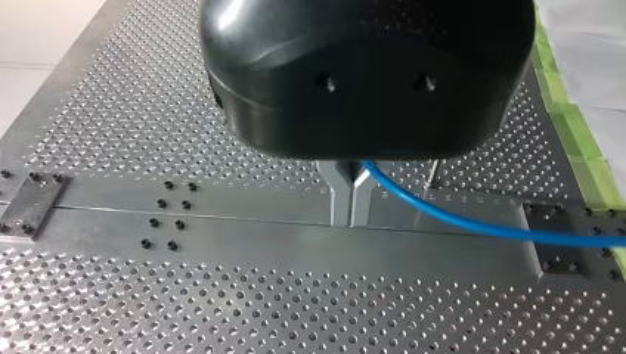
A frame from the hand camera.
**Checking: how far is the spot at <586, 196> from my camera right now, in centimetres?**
Approximately 57.8 cm.

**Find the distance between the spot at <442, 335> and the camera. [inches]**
Roughly 17.9 in.

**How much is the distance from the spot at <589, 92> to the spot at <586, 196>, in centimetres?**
My estimate is 24.5 cm.

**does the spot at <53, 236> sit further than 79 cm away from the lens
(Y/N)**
N

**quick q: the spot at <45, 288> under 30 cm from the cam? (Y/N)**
N

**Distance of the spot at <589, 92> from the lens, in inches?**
The depth is 28.7 in.

